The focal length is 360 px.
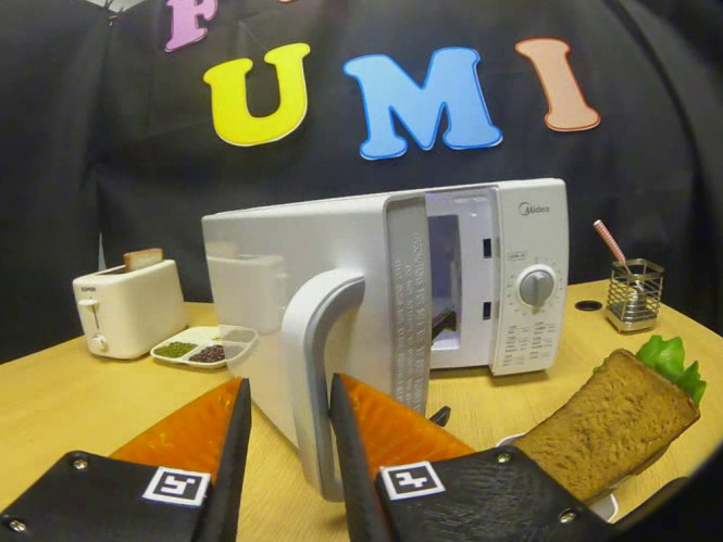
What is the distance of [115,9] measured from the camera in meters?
0.797

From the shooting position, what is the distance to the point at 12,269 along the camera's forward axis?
0.625 m

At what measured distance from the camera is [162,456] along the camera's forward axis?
77 mm

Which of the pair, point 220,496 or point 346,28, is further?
point 346,28

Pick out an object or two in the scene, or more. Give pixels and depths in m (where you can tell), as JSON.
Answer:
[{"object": "wire holder", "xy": [634, 293]}, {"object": "white microwave", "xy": [526, 211], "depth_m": 0.319}, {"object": "white toaster", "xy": [126, 307], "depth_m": 0.481}, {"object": "wooden table", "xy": [17, 413], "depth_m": 0.261}, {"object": "brown-bread sandwich", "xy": [610, 428]}]

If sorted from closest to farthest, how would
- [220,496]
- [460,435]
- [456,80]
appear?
[220,496], [460,435], [456,80]

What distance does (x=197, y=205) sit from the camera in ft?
2.893

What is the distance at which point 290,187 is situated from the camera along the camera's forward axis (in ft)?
2.763

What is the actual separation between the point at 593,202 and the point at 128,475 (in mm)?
887

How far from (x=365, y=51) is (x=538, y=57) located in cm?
44.3

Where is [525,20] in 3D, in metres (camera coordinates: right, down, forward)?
(0.473, -0.695, 0.610)

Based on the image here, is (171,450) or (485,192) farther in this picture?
(485,192)

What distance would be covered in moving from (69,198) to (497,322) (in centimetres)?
116.2

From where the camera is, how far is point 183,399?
385 mm

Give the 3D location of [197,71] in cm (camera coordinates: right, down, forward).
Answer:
(-45.7, -67.7, 80.8)

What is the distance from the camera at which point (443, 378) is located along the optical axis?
1.364ft

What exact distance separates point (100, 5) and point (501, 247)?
1.657 meters

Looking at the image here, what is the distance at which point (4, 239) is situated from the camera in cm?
59.7
